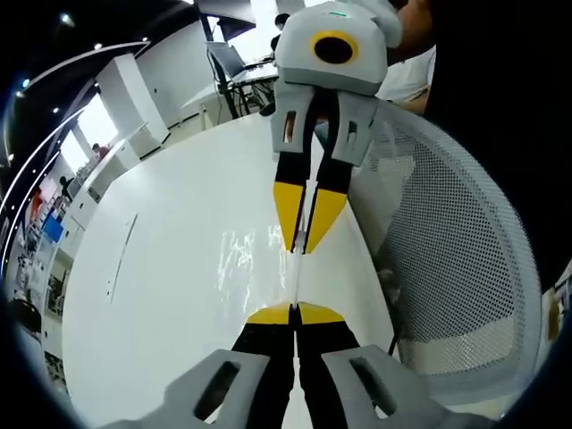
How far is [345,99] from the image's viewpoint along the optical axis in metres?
0.111

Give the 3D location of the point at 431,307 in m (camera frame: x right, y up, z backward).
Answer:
(0.172, -0.114, -0.163)

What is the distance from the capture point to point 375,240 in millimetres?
279

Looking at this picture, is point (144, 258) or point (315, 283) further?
point (144, 258)

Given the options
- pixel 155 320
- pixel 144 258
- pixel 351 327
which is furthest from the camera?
pixel 144 258

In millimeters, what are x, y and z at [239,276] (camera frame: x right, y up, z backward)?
(-77, -95, -270)

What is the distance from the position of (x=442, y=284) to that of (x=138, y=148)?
445.7cm

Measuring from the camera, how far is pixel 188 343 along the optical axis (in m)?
0.207

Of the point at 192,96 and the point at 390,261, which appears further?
the point at 192,96

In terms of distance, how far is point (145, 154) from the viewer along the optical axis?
293.9 centimetres

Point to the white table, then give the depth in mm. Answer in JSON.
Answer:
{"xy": [162, 268], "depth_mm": 304}

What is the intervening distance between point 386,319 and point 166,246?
1.378 ft

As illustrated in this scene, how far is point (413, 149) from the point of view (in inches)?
8.32

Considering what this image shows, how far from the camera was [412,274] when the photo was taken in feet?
0.683

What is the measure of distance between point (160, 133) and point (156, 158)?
344.7cm

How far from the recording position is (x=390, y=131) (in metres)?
0.244

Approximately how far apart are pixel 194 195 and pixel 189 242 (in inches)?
5.65

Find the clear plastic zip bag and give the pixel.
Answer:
(259, 259)

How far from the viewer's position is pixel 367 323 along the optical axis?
0.193m
